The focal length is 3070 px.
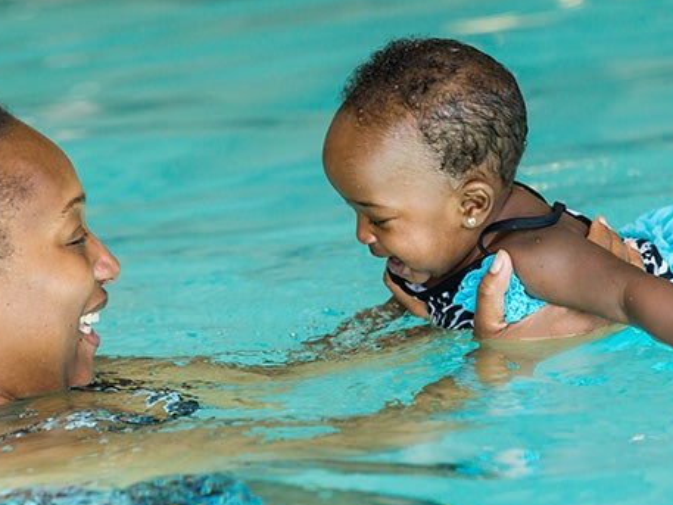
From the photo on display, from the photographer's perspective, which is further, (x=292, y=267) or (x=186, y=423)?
(x=292, y=267)

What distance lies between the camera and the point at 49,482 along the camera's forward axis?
5617 mm

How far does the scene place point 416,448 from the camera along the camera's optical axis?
238 inches

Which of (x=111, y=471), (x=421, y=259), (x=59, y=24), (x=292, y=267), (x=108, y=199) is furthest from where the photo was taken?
(x=59, y=24)

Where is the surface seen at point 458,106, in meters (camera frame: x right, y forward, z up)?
(0.29, 7.34, 0.35)

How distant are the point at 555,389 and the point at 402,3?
9.02 m

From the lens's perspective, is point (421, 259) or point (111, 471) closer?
point (111, 471)

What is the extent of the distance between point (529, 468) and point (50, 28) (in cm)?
1032

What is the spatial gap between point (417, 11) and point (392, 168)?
27.2ft

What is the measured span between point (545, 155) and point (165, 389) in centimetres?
513

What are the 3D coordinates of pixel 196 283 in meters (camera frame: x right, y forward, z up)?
(-0.45, 9.77, -0.10)

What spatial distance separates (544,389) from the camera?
22.8ft

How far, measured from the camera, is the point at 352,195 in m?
7.48

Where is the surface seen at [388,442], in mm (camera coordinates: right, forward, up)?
(100, 5982, -370)

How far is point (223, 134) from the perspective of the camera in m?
12.9

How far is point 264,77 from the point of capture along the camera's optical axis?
559 inches

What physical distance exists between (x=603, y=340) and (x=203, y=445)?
192cm

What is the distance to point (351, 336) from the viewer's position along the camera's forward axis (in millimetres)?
8298

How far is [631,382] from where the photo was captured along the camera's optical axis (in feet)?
22.8

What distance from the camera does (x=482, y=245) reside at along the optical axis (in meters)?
7.66

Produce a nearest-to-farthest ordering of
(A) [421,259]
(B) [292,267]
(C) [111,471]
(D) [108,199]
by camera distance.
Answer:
1. (C) [111,471]
2. (A) [421,259]
3. (B) [292,267]
4. (D) [108,199]

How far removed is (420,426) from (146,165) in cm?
632

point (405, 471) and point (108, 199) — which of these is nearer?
point (405, 471)
